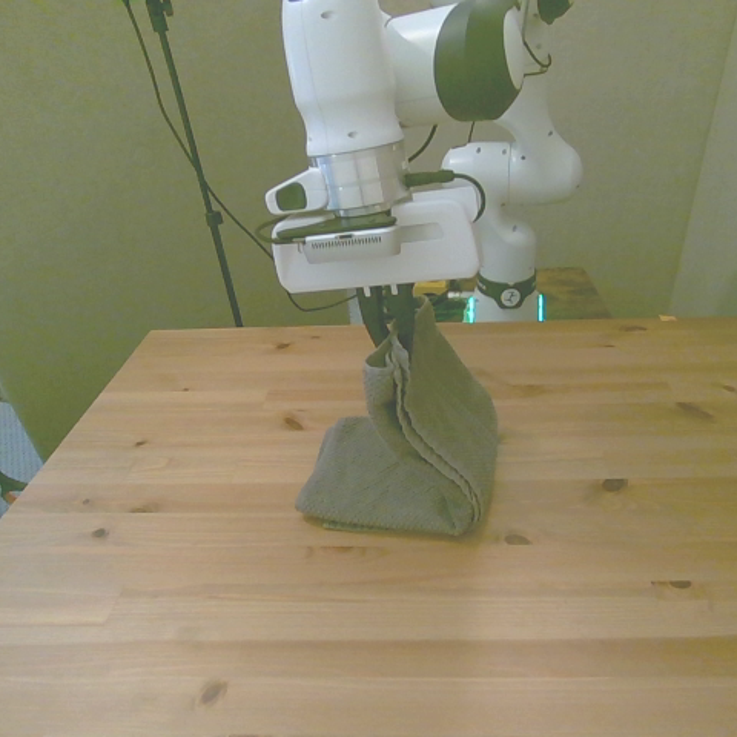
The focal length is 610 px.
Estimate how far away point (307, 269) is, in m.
0.586
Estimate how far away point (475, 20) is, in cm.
49.3
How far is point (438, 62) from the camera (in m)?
0.510
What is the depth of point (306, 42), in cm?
46.9
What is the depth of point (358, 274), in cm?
57.6
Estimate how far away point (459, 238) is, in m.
0.538
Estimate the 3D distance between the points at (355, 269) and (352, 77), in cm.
16.7
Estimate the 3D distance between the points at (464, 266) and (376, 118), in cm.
14.5
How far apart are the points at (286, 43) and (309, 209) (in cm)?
13.1
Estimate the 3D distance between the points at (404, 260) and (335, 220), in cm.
7.2
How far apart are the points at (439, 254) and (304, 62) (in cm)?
19.0
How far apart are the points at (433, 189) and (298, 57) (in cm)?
15.1
